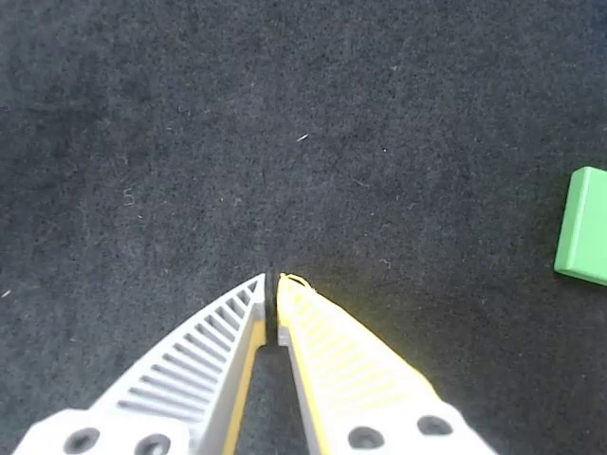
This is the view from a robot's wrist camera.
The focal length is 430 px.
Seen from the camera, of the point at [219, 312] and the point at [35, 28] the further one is the point at [35, 28].
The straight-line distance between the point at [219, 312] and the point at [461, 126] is 10.1cm.
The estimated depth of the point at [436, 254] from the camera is 14.2cm.
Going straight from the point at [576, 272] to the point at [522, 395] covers 4.2cm.
